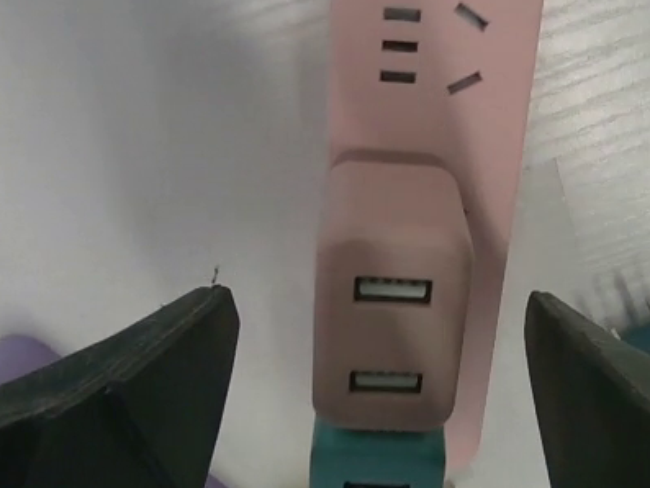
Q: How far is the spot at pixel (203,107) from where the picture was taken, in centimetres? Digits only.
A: 16.5
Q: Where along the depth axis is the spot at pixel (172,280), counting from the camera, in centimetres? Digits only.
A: 18.6
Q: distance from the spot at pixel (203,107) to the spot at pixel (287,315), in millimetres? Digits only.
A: 63
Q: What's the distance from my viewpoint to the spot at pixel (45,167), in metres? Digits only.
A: 0.174
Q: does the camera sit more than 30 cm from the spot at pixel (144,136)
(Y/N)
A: N
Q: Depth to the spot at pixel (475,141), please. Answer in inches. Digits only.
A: 5.4
